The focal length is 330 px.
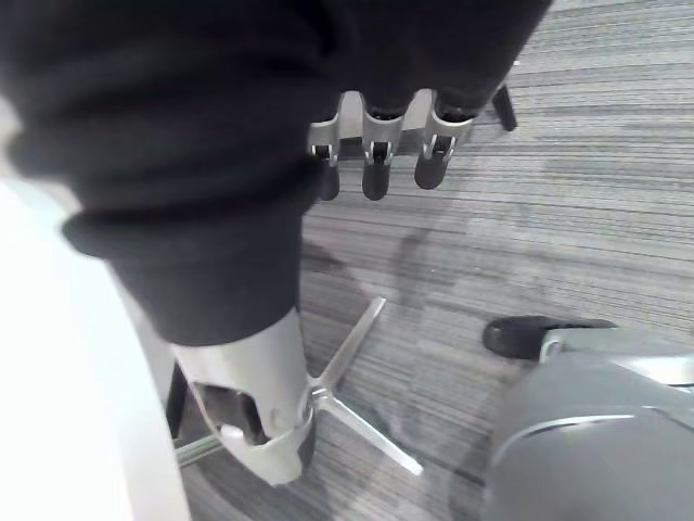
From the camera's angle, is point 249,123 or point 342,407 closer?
point 249,123

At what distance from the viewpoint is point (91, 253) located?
1.88 inches

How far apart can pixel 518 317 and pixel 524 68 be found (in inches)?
17.39

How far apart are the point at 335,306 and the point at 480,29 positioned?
664 mm

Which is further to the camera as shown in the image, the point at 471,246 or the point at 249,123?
the point at 471,246

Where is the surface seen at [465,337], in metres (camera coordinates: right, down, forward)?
(0.220, 0.113, 0.566)

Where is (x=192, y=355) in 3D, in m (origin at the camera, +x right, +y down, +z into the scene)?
(-0.032, 0.018, 0.070)

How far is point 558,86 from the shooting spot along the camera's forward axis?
21.63 inches

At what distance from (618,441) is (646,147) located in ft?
1.79

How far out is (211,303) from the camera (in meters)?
0.06

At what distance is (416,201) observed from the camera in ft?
2.11

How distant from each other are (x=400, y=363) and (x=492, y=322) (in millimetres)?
179

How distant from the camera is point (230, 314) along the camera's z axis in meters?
0.07

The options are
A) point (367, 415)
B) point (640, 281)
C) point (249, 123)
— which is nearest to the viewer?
point (249, 123)

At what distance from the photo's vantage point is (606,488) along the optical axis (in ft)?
0.45

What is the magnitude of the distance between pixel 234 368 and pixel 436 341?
1.842 ft

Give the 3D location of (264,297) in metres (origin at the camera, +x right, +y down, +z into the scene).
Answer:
(-0.015, 0.005, 0.067)

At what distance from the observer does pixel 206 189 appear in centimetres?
4.6

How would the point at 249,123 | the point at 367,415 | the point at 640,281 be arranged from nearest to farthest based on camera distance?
the point at 249,123 < the point at 640,281 < the point at 367,415

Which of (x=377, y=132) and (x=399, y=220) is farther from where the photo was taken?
(x=399, y=220)

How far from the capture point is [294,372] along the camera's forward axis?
3.20 inches

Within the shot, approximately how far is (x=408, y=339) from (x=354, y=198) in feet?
1.06

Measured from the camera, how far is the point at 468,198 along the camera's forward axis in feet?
1.96
